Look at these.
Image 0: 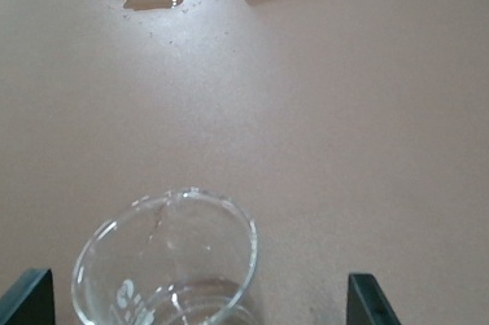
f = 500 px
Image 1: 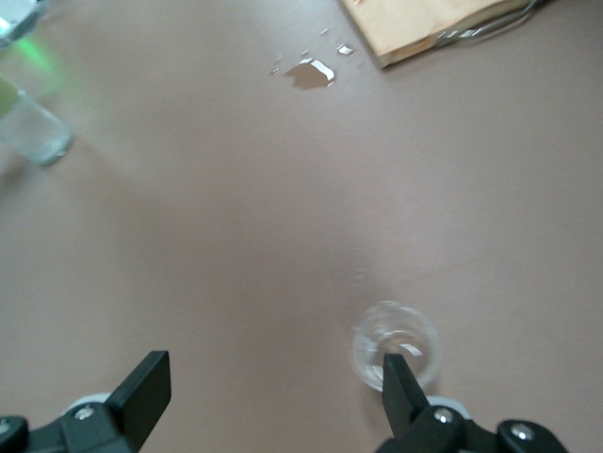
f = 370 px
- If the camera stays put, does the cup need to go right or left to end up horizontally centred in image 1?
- Left
